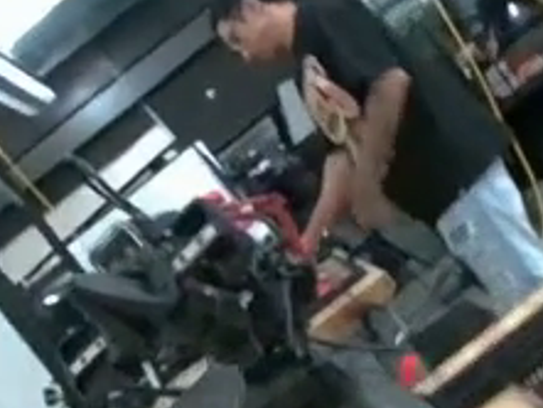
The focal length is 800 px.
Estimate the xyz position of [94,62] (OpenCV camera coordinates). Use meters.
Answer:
(-0.887, -0.698, 4.036)

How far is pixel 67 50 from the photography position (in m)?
4.028

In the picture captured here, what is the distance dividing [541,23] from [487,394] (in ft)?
12.323

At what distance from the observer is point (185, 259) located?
1.970 feet

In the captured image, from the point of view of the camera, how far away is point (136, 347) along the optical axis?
0.586 meters

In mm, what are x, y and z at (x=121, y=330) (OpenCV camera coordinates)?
(-110, 92, 574)

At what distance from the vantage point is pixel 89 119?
399.9 centimetres

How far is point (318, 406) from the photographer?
74.3 cm

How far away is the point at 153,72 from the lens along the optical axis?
158.76 inches

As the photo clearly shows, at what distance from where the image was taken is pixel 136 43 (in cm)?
405.7

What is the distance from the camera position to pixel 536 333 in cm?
72.0

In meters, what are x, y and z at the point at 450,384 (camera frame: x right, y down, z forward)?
(0.182, 0.184, 0.810)

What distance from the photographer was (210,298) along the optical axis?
0.617 metres
